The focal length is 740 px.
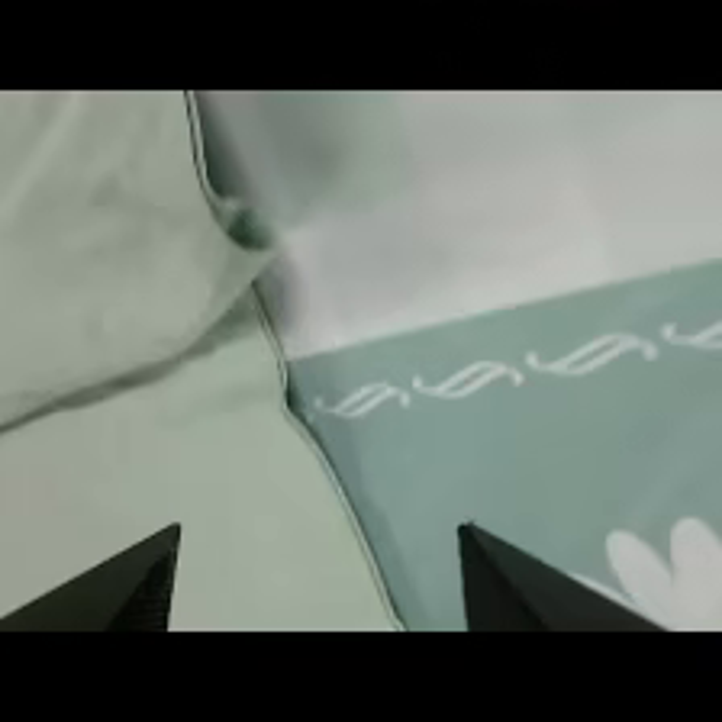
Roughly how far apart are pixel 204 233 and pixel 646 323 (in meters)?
0.140

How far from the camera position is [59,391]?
30.4 cm

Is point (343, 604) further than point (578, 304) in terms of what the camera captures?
Yes

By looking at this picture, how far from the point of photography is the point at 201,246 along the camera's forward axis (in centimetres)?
25.1

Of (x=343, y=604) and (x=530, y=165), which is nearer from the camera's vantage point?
(x=530, y=165)

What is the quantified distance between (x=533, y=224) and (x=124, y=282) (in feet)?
0.475

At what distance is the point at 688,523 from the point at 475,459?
65 mm

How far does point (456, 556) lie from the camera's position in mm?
259

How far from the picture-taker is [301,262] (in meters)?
0.238

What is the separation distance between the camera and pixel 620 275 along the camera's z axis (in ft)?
0.658

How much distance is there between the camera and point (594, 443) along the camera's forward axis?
22.3 centimetres

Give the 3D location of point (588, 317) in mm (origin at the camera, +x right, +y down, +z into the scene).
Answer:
(77, -24, 209)

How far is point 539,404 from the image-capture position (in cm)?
22.4

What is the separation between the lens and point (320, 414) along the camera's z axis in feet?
0.845

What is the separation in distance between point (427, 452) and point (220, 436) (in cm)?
8.0

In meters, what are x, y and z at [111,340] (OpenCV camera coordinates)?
(-0.077, -0.023, 0.280)

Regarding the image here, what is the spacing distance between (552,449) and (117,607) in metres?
0.142

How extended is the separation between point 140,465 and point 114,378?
3.9cm

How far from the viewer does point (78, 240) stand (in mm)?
269

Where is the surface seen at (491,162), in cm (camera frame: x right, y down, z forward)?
(4.9, -6.6, 20.3)
